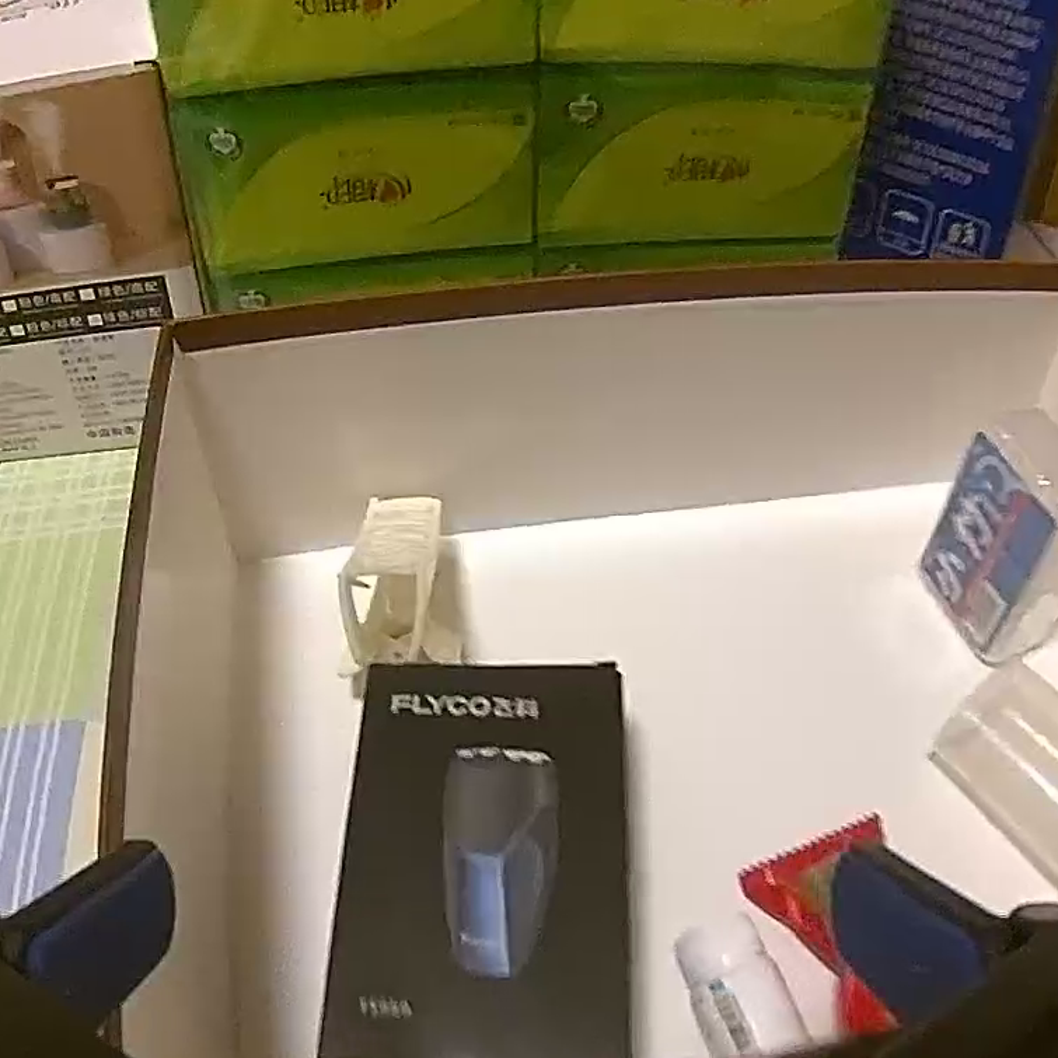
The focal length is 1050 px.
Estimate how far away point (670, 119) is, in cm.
36.5
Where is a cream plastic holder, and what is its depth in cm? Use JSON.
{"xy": [395, 586], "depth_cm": 32.6}
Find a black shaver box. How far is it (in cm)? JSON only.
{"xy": [479, 873], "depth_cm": 28.2}
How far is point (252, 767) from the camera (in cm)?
35.2
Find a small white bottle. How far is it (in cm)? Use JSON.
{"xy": [732, 992], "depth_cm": 29.4}
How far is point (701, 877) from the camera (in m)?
0.330
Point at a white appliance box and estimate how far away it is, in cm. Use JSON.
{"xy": [24, 243], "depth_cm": 36.6}
